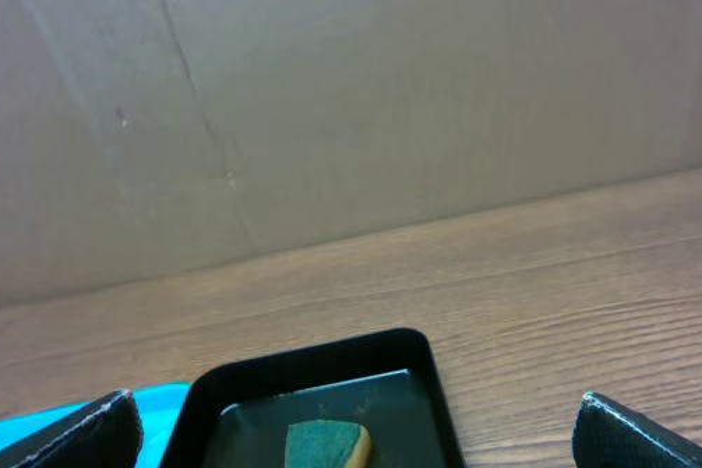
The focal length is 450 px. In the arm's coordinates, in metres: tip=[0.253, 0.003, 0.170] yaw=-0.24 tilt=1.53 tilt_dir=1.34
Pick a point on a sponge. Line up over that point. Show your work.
Sponge: pixel (318, 458)
Spot straight below the gripper: below the image
Gap right in the image ~ -0.058 m
Gap up in the image ~ 0.121 m
Image right, in the arm's axes = (cos(yaw), sin(yaw)) = (cos(-0.24), sin(-0.24)) = (0.971, -0.238)
Image up, in the arm's axes = (-sin(yaw), cos(yaw)) = (0.238, 0.971)
Move = gap right * image right + gap up * image up = -0.058 * (0.971, -0.238) + 0.121 * (0.238, 0.971) = (-0.028, 0.131) m
New position = tip + move = (0.253, 0.003) + (-0.028, 0.131) = (0.225, 0.134) m
Length of the move = sqrt((-0.028)**2 + 0.131**2) = 0.134 m
Lined up before the move (within 0.02 m)? 0.134 >= 0.02, so no
